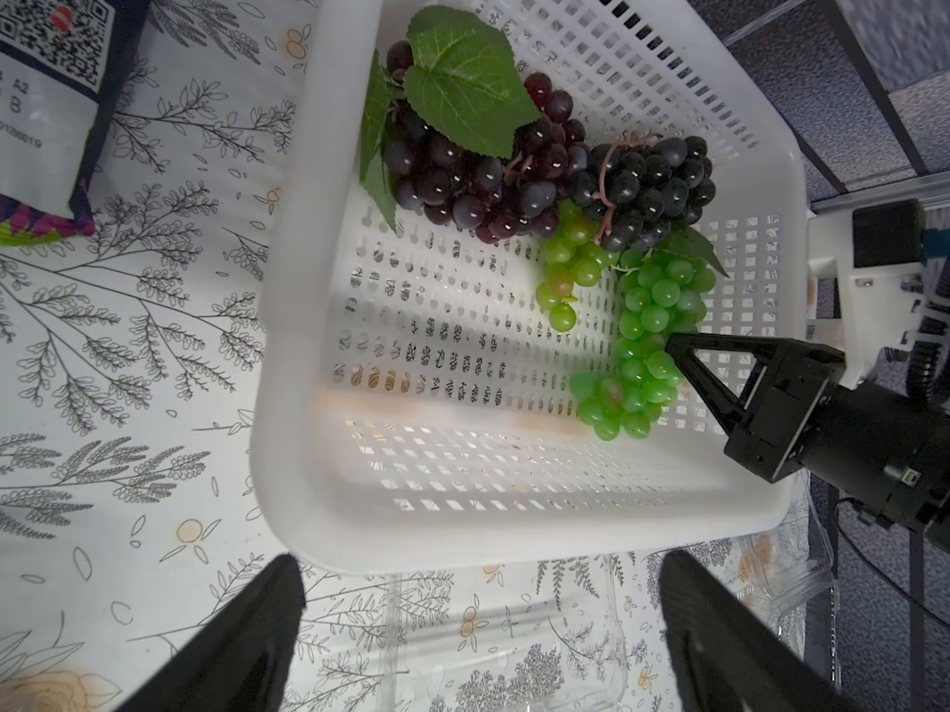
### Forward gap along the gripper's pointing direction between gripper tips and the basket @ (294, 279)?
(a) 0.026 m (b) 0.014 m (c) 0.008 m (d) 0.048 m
d

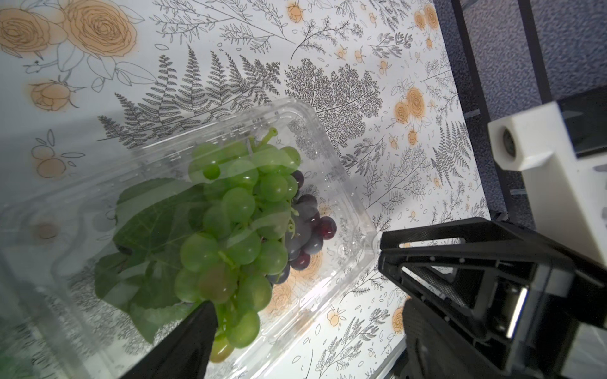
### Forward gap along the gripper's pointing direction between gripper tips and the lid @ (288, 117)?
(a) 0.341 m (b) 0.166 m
b

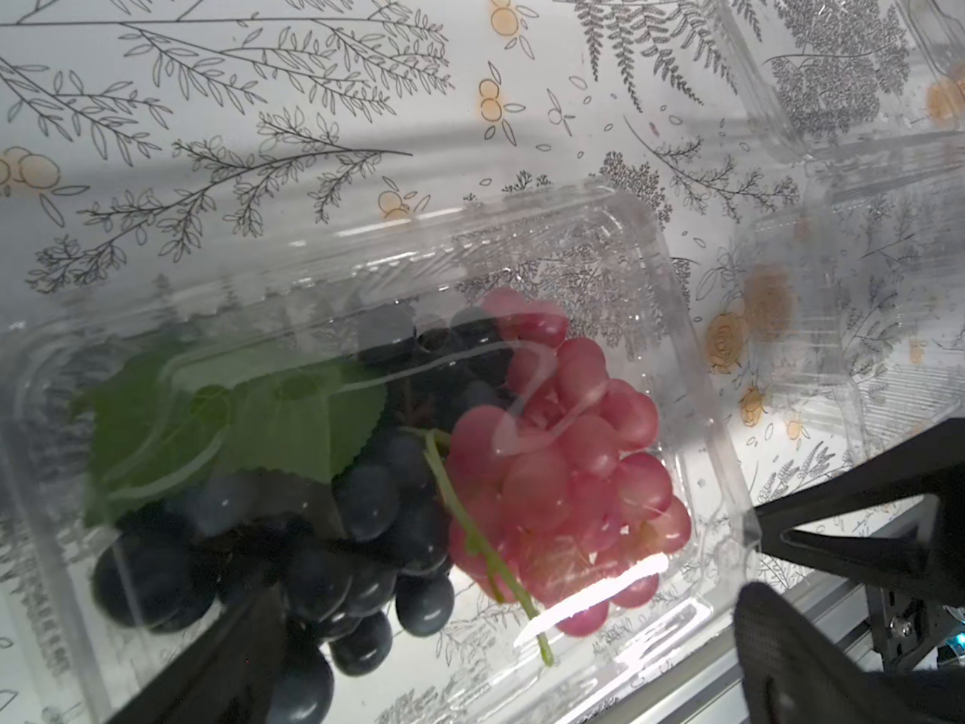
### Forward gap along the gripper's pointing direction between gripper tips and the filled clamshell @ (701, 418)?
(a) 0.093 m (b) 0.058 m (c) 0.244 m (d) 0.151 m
d

